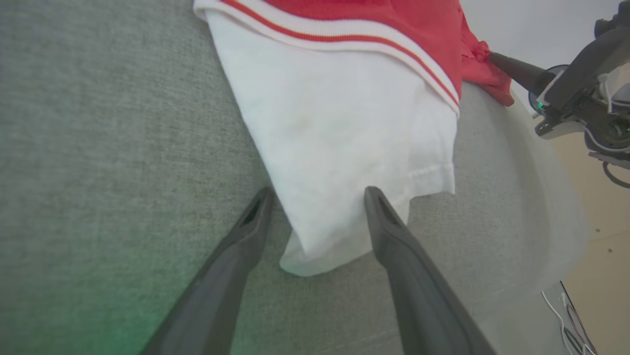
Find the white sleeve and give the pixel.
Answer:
[345,124]

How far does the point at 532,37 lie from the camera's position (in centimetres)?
66.2

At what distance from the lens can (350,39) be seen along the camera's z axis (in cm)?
11.7
